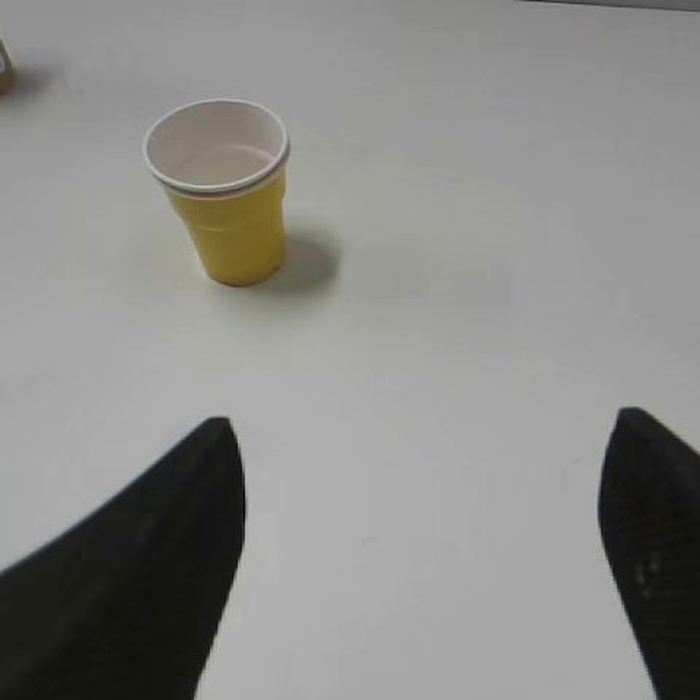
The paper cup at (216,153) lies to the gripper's left.
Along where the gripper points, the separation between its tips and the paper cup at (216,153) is 31.0 centimeters.
